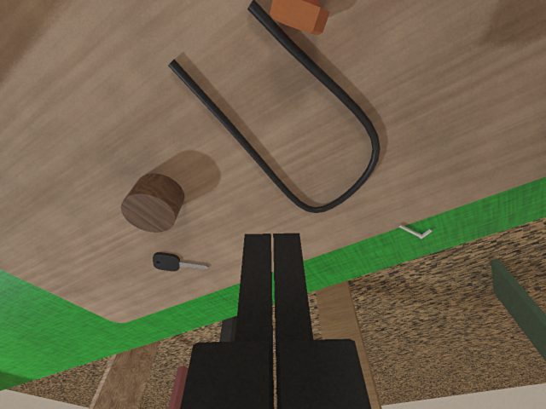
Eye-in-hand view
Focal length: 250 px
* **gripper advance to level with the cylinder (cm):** 6.8
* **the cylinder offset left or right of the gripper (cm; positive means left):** 8.7
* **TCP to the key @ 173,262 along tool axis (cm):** 9.0
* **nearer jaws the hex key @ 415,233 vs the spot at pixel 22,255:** hex key @ 415,233
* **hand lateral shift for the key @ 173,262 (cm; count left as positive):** 10.5
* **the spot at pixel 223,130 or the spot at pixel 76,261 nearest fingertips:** spot at pixel 223,130
